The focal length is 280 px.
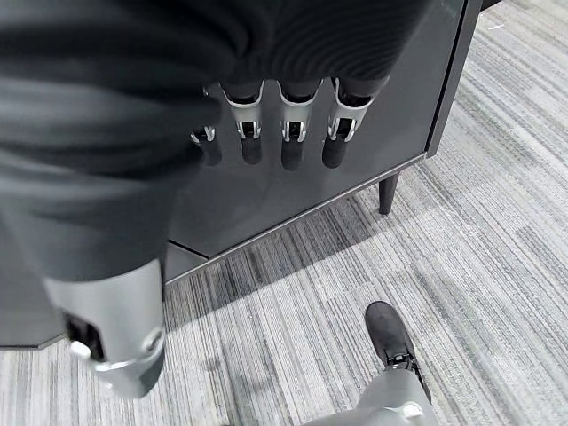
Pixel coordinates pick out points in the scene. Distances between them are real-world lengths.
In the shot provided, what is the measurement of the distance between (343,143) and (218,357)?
0.65m

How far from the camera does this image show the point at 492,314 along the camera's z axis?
1.744 ft

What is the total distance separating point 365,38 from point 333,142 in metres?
0.09

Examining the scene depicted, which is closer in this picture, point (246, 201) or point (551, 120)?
point (246, 201)

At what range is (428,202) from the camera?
2.120ft

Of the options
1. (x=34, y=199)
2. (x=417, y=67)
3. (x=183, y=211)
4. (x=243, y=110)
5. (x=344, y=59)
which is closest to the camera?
(x=34, y=199)

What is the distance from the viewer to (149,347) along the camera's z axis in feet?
0.25

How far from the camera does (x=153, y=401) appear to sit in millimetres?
680

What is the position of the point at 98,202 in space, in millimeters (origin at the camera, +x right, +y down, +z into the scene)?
(-32, -5, 53)

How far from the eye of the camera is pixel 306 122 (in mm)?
155

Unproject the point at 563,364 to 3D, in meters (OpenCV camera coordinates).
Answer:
(0.502, 0.236, 0.471)

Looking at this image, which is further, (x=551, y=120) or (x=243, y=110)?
(x=551, y=120)

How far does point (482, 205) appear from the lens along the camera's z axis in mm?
609

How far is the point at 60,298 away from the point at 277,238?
67.8 centimetres

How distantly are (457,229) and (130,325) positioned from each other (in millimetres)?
692

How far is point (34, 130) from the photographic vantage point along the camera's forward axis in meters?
0.04

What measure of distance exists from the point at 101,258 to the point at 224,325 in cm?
68.3

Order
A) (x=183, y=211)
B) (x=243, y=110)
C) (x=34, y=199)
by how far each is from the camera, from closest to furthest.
(x=34, y=199), (x=243, y=110), (x=183, y=211)

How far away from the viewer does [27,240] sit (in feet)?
0.18

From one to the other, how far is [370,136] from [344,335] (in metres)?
0.42

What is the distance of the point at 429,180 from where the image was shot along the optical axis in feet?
2.18

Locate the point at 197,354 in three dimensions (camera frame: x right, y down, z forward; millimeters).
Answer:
(-178, 311, 687)

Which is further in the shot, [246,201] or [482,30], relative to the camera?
[482,30]
